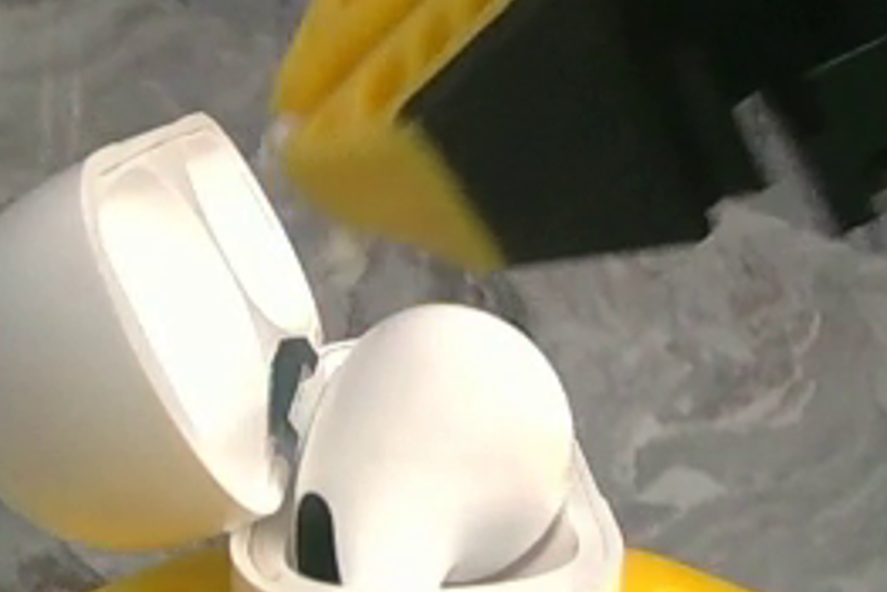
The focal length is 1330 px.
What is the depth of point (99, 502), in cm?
6.7
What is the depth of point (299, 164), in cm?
22.0
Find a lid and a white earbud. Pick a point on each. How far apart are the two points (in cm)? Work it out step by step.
Lid: pixel (123, 312), depth ≈ 6.4 cm
White earbud: pixel (431, 482), depth ≈ 7.1 cm
Gap across the image ≈ 1.8 cm
Depth gap = 7.1 - 6.4 = 0.7 cm
Straight-line distance = √(gap across the image² + depth gap²) = √(1.8² + 0.7²) = 1.9 cm
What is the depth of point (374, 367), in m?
0.075
